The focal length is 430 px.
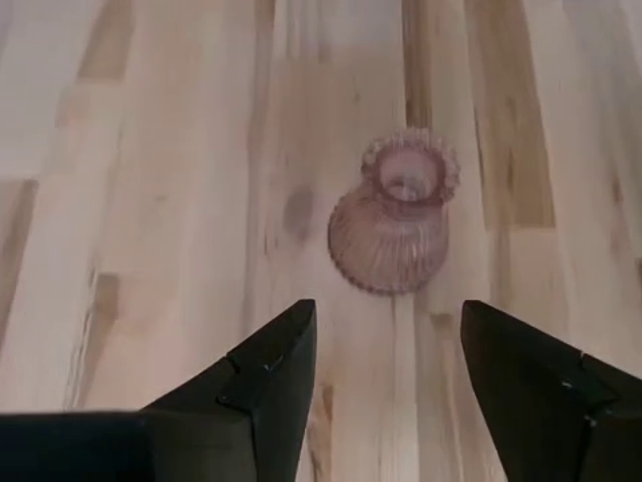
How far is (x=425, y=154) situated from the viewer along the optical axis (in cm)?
16.8

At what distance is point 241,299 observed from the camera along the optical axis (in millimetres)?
247

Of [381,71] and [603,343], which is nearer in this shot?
[603,343]

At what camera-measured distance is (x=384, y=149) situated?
17.0cm

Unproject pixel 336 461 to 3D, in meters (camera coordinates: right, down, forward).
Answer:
(0.008, 0.112, 0.219)

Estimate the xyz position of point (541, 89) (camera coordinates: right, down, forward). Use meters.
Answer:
(0.146, -0.101, 0.277)

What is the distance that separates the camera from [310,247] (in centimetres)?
25.4

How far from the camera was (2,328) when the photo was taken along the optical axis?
0.25 meters

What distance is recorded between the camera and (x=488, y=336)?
8.6 centimetres

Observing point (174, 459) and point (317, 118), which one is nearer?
point (174, 459)

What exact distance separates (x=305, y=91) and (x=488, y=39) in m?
0.13

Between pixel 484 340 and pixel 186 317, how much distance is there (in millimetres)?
193

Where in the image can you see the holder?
[391,221]

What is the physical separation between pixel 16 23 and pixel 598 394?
0.39 meters

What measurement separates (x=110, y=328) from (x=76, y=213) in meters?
0.07

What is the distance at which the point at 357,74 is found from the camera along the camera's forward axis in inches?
11.33

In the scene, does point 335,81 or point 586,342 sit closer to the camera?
point 586,342

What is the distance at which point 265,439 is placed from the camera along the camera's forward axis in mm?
64
